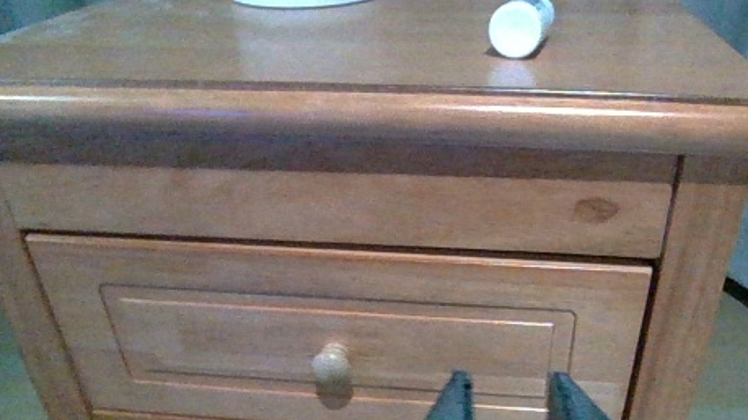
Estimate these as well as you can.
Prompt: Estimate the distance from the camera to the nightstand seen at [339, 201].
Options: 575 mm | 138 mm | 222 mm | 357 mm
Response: 357 mm

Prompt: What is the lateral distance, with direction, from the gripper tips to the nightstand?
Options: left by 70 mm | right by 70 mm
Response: left by 70 mm

